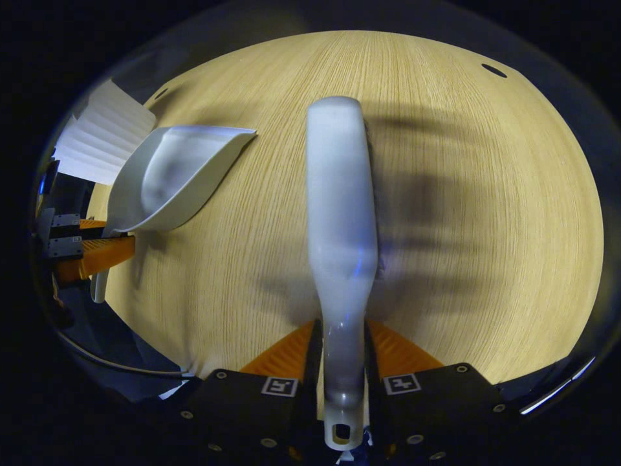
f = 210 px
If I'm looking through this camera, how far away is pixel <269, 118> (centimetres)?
It's 18.0 cm away.

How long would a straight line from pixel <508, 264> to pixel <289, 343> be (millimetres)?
Looks like 173 mm.

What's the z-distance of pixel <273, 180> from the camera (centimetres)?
The camera is 16.8 cm from pixel <273, 180>.

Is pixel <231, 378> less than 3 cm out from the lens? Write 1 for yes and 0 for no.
0

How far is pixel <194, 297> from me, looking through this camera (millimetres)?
Roughly 172 mm.

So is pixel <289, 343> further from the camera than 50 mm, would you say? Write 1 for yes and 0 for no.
1

